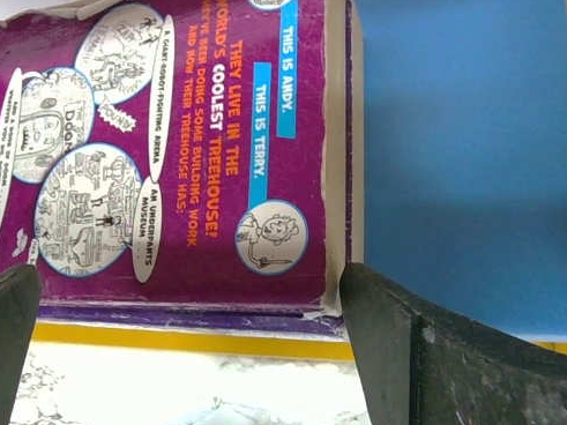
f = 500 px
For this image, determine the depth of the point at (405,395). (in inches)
Maybe 4.2 in.

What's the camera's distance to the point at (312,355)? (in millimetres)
I'd say 320 mm.

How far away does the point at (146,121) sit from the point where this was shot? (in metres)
0.178 m, roughly.

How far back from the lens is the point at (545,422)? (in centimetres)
It's about 6.6 cm away.

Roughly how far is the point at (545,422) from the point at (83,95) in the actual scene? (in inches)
I get 7.2 in.

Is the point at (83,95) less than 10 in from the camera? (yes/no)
yes

